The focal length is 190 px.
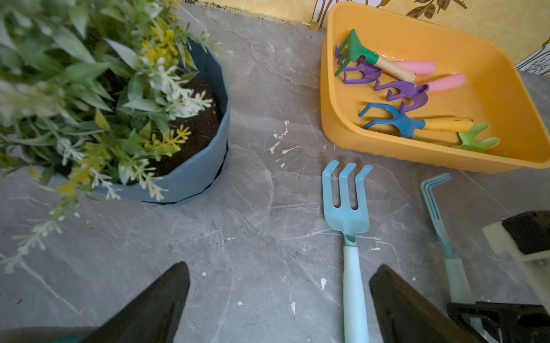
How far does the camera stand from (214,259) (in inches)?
8.67

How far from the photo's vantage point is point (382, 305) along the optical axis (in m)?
0.086

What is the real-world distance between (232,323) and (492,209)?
1.388ft

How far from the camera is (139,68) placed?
0.088 metres

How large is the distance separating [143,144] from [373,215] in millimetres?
280

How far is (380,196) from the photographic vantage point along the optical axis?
286mm

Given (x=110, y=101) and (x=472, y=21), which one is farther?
(x=472, y=21)

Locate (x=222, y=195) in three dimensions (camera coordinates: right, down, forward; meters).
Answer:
(-0.069, 0.036, 0.247)

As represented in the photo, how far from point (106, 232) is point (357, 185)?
1.042 feet

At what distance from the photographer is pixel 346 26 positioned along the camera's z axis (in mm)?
349

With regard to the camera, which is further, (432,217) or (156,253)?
(432,217)

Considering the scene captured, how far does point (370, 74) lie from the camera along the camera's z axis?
1.181ft

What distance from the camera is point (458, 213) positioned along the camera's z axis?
11.71 inches

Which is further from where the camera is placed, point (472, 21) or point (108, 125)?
point (472, 21)

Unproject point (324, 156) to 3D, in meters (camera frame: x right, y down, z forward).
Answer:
(0.074, -0.014, 0.294)

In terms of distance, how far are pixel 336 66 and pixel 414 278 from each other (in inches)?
13.40

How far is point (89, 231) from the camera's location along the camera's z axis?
20.9cm

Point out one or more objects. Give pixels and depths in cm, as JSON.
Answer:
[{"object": "box", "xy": [387, 152], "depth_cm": 27.3}]
